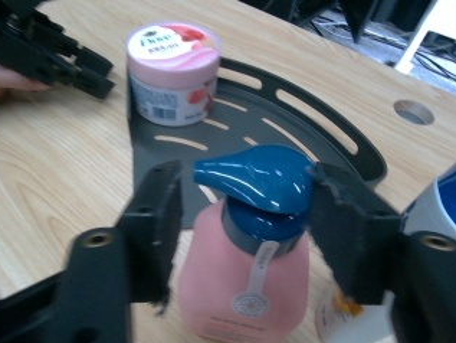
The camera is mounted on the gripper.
> where is the pink pump bottle near x=242, y=287 relative to the pink jar near x=173, y=71 in camera left/right, up/down, forward/back terms? (in inches)
2.0 inches to the right, 5.6 inches down, 5.7 inches back
> Does the pink jar measure more than 6 inches in width?
No
> The pink pump bottle doesn't move, so does the dark slotted corner tray near x=285, y=123 have to travel farther from the camera or closer to the camera to get to it?
Closer
> In the photo, is the pink jar further right or further left than the dark slotted corner tray near x=285, y=123?
Left
> Looking from the pink jar in the image, is the dark slotted corner tray near x=285, y=123 up or down?
Down
